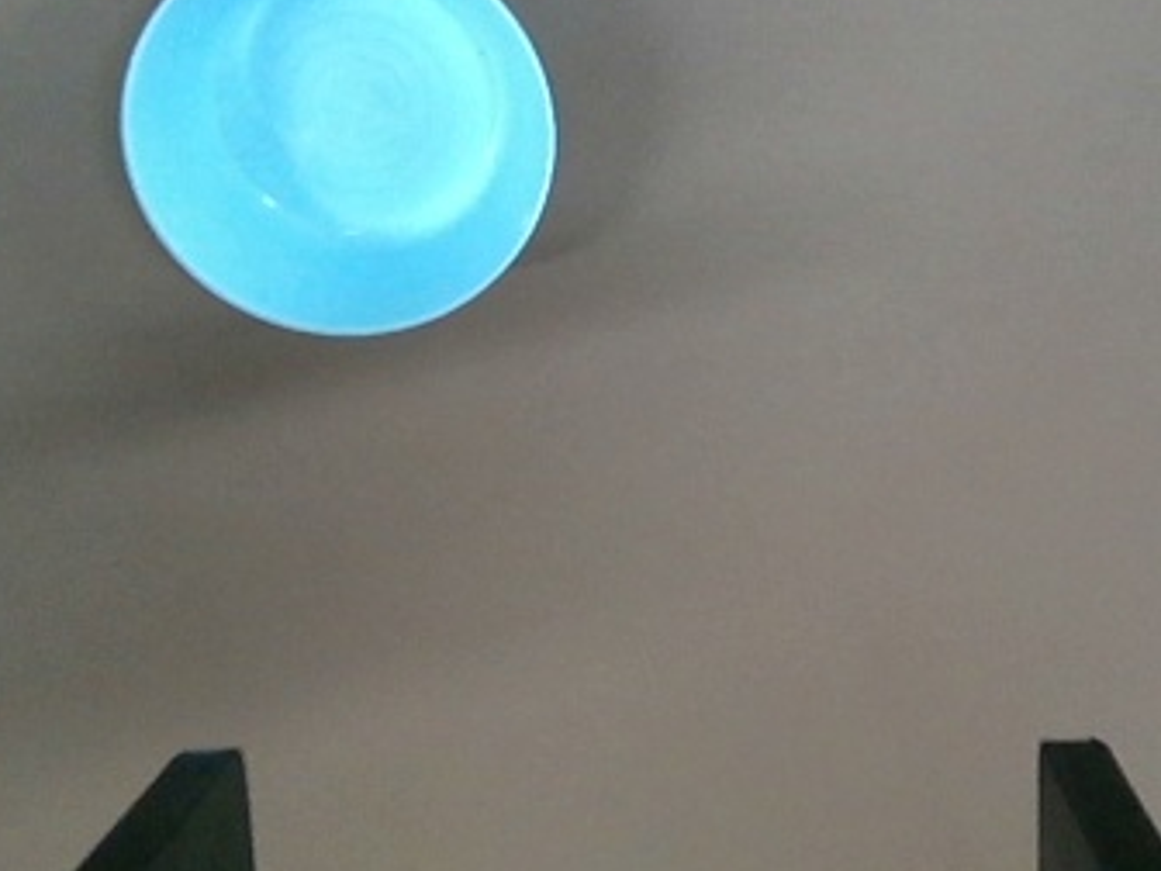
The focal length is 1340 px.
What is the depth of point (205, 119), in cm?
40.6
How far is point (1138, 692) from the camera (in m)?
0.557
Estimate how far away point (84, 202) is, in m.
0.422
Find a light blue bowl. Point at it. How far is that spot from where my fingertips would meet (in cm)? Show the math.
Where the fingertips would meet: at (646, 768), depth ≈ 16.4 cm
Light blue bowl: at (336, 122), depth ≈ 42.4 cm
Forward = object depth - fingertip depth = 42.4 - 16.4 = 26.0 cm
Right of the fingertips ≈ -11.5 cm
Down from the fingertips ≈ -11.0 cm
Straight-line distance = √(forward² + right² + down²) = √(26.0² + (-11.5)² + (-11.0)²) = 30.5 cm
